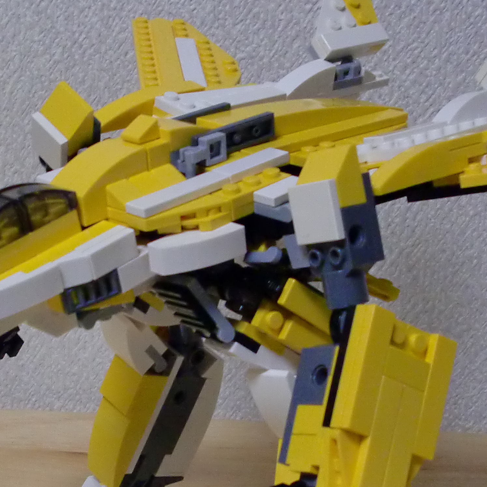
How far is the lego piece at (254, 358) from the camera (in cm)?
40.3
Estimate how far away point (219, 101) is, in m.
0.444
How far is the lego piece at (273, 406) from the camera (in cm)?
41.3
